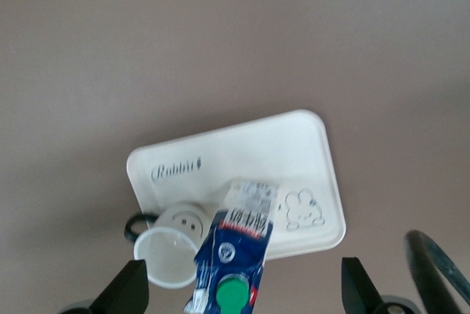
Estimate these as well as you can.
Query: How far should the end effector advance along its axis to be level with the cup?
Result: About 32.8 centimeters
Query: How much up-down offset separates the green round cap from the TCP's approach line in the tool frame?
Result: 10.4 centimeters down
Query: Please report the left/right offset of the green round cap from the gripper.
Result: 2.1 centimeters left
